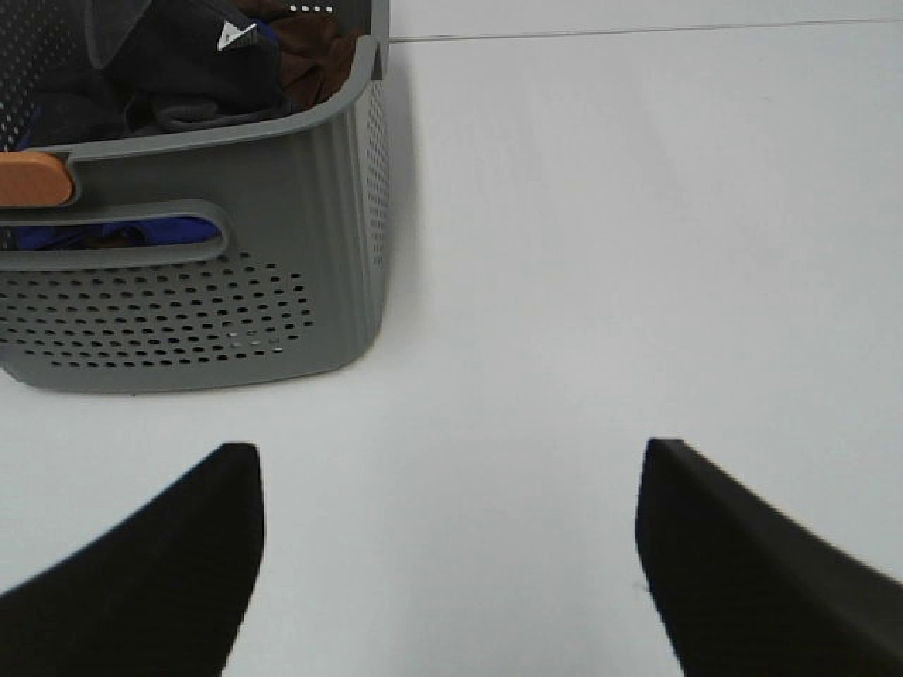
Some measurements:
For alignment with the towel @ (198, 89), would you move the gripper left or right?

For the towel @ (198, 89), it's left.

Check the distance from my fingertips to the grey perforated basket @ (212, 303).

The gap is 26.9 centimeters.

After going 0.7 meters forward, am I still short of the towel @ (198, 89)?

no

